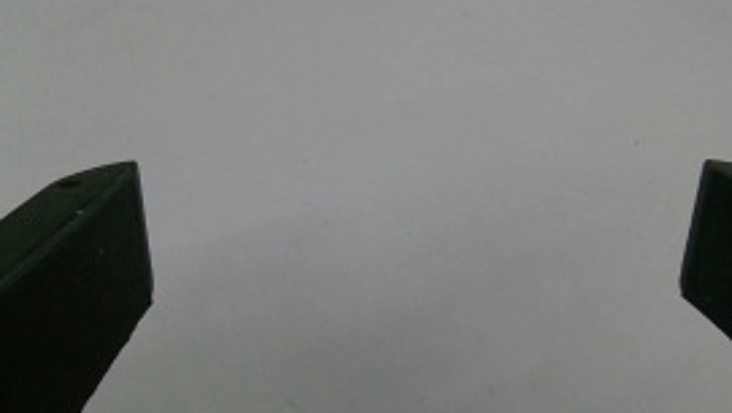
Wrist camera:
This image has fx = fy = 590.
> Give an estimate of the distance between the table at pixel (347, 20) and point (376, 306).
0.114 m
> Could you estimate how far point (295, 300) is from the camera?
0.156 m
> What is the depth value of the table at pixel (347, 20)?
0.217 m
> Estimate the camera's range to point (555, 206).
0.175 m
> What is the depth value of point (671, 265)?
0.165 m
